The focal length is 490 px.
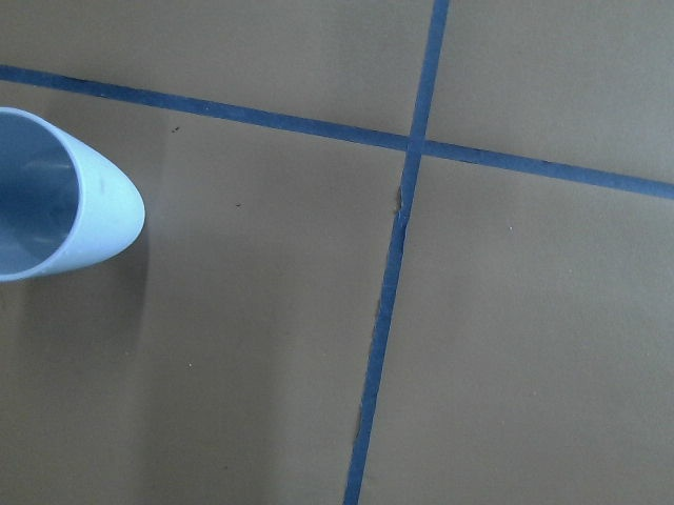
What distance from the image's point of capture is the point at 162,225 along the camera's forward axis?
0.33m

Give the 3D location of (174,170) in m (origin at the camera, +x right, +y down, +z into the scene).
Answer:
(-0.110, -0.054, 0.326)

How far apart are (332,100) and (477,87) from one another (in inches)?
3.85

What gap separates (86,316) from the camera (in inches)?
12.88

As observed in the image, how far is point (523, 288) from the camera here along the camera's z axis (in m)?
0.33

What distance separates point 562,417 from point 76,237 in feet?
1.04

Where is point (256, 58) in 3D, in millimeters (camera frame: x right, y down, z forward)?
(-55, -129, 325)

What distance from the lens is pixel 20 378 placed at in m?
0.33

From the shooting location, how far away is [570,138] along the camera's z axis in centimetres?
32.8

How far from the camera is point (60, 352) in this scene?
1.074 feet

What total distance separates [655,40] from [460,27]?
0.435ft

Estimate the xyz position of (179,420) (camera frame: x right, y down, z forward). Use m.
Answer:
(-0.107, 0.115, 0.329)

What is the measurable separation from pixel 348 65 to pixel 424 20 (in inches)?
2.35

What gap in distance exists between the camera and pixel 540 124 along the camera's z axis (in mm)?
327

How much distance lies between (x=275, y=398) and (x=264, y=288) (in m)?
0.07

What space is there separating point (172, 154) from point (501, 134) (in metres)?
0.22

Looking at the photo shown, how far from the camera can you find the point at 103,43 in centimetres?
32.4

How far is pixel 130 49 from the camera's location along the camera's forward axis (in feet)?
1.06
